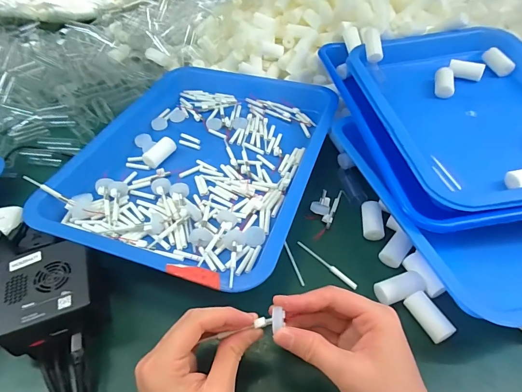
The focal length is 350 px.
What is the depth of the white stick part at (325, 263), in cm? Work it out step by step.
Edges: (298, 241), (356, 288)
Real span ~ 7.5 cm
Span in pixels = sqrt((356 - 298)**2 + (288 - 241)**2) = 75 px
Depth = focal length * real span / span in pixels = 350 * 7.5 / 75 = 35.0 cm
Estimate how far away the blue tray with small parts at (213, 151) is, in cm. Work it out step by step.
Edges: (31, 196), (271, 275)
Real span ~ 30.4 cm
Span in pixels = sqrt((271 - 31)**2 + (275 - 196)**2) = 253 px
Depth = focal length * real span / span in pixels = 350 * 30.4 / 253 = 42.1 cm
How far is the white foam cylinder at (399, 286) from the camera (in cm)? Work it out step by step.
Edges: (375, 296), (423, 278)
Real span ~ 4.6 cm
Span in pixels = sqrt((423 - 375)**2 + (296 - 278)**2) = 51 px
Depth = focal length * real span / span in pixels = 350 * 4.6 / 51 = 31.6 cm
